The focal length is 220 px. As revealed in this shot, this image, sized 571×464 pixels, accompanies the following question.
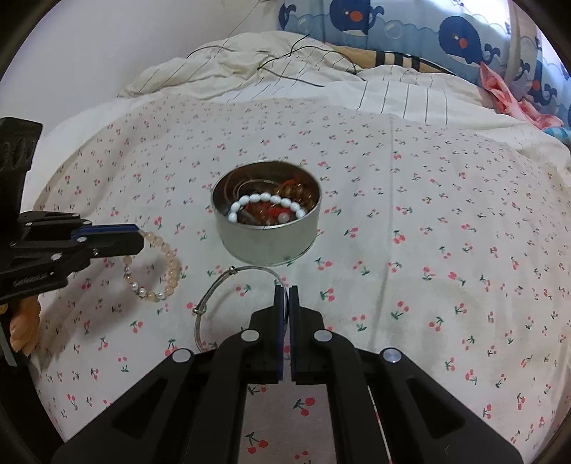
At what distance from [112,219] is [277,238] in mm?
270

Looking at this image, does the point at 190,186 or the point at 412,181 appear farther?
the point at 190,186

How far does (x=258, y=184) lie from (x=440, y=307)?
0.207m

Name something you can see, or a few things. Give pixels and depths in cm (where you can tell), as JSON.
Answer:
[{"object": "white bead bracelet", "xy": [264, 197]}, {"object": "round tin", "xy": [266, 228], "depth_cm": 15.9}, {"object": "bed", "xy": [410, 250], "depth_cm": 17.2}, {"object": "peach bead bracelet", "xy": [171, 265]}, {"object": "thin silver bangle", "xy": [214, 291]}]

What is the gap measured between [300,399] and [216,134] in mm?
404

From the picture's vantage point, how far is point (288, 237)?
172 millimetres

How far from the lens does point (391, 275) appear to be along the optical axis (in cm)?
16.0

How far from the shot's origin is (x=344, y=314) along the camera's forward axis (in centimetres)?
15.2

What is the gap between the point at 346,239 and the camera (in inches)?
7.67

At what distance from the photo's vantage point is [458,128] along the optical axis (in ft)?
1.079

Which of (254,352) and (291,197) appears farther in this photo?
(291,197)

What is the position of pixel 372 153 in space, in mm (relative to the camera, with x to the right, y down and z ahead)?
(122, -122, 281)

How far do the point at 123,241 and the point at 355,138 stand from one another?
334mm

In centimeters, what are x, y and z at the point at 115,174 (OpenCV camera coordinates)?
(-33.9, -13.0, 32.5)

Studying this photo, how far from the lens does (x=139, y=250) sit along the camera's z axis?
0.139 m

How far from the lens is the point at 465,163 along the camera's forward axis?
0.249 metres

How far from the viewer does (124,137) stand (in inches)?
13.22

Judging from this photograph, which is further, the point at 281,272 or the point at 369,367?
the point at 281,272
